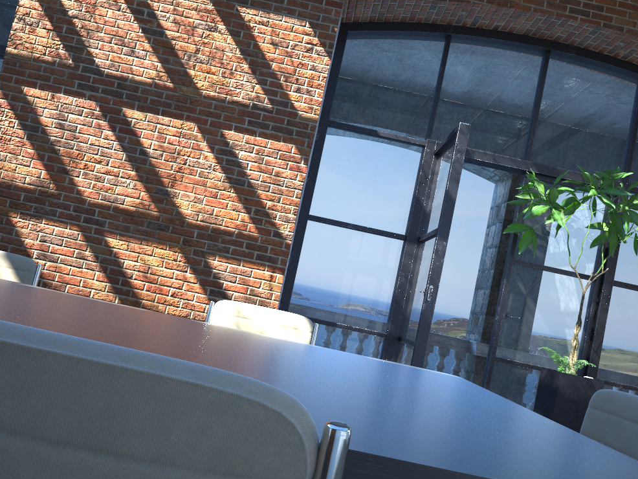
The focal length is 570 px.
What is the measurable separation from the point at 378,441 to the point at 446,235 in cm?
328

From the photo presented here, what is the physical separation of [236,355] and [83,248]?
3.12 metres

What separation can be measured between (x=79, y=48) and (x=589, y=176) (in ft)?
12.9

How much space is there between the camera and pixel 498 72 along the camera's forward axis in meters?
5.02

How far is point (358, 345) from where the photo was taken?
15.5 ft

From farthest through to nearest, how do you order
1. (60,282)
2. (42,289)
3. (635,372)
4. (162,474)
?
(635,372) → (60,282) → (42,289) → (162,474)

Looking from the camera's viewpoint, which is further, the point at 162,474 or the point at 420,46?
the point at 420,46

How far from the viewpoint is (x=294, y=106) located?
444cm

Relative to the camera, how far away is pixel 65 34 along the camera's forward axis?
4.43 m

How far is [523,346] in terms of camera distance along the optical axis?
15.7 feet

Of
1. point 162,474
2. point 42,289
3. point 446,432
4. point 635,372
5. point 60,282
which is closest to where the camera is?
point 162,474

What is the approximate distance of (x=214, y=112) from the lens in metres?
4.41

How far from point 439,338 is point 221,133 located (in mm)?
4928

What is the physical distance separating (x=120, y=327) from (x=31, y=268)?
4.98 feet

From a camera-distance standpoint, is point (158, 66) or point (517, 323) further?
point (517, 323)

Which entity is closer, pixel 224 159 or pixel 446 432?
pixel 446 432

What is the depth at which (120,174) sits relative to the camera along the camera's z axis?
433 cm

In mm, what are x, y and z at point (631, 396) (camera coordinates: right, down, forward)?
(950, 477, 1730)

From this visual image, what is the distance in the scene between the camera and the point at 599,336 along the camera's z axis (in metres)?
4.73

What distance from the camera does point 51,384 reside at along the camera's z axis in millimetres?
433

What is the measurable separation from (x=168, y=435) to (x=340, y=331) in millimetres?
4354

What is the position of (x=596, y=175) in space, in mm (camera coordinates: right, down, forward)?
(2382, -550, 4957)

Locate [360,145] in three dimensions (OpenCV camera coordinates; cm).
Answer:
(35, -80, 491)
